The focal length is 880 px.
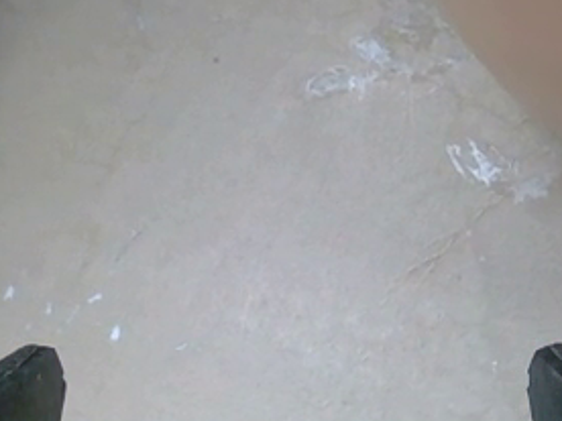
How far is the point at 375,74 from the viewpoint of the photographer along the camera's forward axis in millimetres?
385

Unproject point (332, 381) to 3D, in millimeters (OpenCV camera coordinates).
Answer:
(21, 70, 358)

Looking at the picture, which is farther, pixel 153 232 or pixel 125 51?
pixel 125 51

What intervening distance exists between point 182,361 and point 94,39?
0.586ft

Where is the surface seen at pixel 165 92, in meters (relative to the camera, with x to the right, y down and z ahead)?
(-0.056, -0.057, 0.435)

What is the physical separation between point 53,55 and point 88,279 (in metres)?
0.127

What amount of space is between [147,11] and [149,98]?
4.8 cm

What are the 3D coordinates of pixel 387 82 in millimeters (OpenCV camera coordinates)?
(46, -55, 381)

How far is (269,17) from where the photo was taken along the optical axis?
0.418 meters

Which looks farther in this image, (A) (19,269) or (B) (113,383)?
(A) (19,269)

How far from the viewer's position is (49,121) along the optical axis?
1.521ft

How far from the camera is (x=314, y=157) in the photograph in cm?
38.8

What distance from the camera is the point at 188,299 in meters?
0.398

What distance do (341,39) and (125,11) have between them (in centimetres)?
12.5

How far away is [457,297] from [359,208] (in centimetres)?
5.8

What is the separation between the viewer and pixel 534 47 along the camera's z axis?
223 millimetres

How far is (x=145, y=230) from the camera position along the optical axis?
1.375 ft

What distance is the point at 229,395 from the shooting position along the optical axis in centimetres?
37.8

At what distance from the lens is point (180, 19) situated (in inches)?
17.38

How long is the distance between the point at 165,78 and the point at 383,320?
0.168 metres

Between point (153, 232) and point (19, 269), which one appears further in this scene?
point (19, 269)
